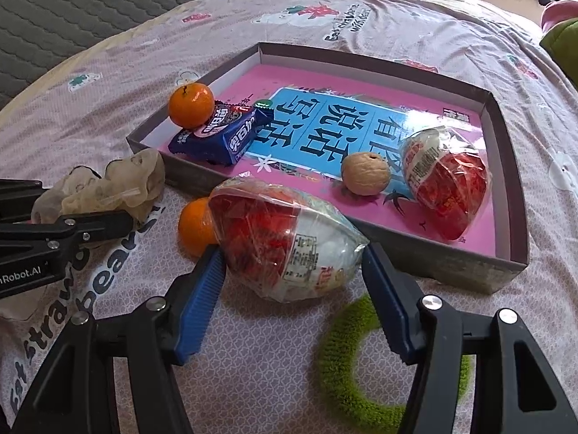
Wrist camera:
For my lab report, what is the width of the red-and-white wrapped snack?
Probably around 67mm.

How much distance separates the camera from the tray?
Depth: 180mm.

